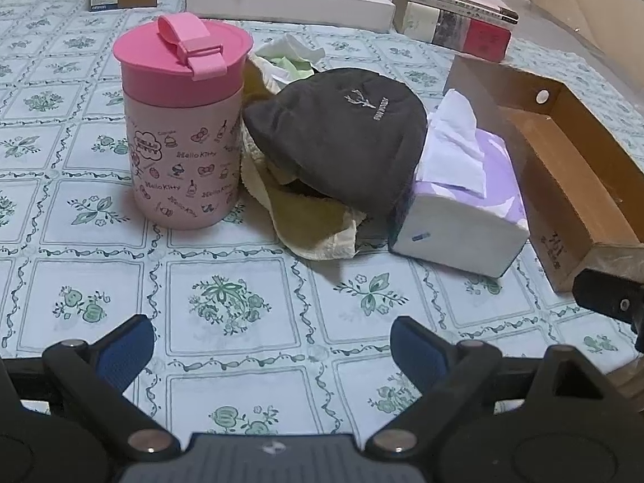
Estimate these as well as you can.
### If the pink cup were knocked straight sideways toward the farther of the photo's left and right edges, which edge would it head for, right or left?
right

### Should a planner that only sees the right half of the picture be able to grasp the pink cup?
no

